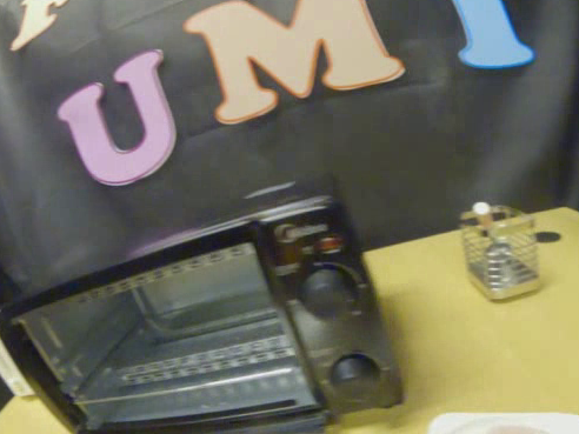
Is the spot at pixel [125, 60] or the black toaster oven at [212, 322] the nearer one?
Going with the black toaster oven at [212, 322].
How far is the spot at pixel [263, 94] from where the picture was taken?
Around 71.0 cm.
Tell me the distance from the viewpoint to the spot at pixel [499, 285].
I'd estimate 38.9 cm.
